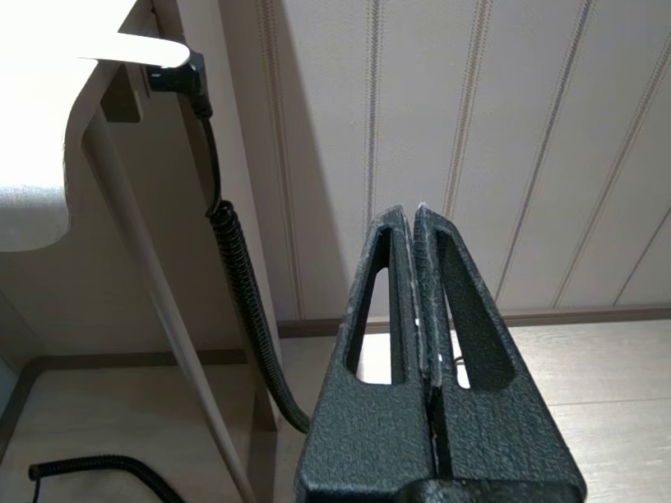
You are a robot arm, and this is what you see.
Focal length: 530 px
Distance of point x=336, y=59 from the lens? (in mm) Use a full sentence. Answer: Measured from the camera, point x=336, y=59 is 696 mm away.
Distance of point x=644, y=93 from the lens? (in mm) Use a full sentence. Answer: Measured from the camera, point x=644, y=93 is 736 mm away.
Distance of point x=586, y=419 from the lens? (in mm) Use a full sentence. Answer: Measured from the camera, point x=586, y=419 is 1117 mm away.
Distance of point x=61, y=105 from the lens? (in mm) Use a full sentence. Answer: Measured from the camera, point x=61, y=105 is 305 mm away.
